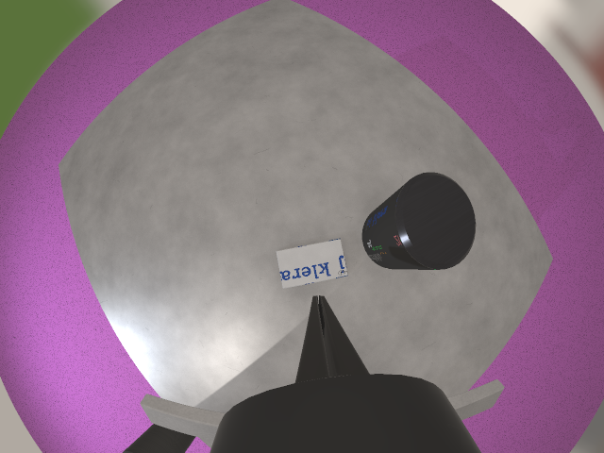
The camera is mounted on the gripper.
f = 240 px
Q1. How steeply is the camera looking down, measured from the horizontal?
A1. about 80°

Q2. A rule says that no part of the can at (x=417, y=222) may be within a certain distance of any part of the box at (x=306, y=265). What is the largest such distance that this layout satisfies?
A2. about 2.4 centimeters

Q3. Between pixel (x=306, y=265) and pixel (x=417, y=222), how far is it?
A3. about 12.9 centimeters

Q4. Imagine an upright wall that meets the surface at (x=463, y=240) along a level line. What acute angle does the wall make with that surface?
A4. about 90°

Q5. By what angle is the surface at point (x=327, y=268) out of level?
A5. about 0°

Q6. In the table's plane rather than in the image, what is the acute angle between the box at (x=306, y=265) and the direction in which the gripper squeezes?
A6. about 11°

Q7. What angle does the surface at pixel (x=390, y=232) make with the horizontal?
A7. about 90°

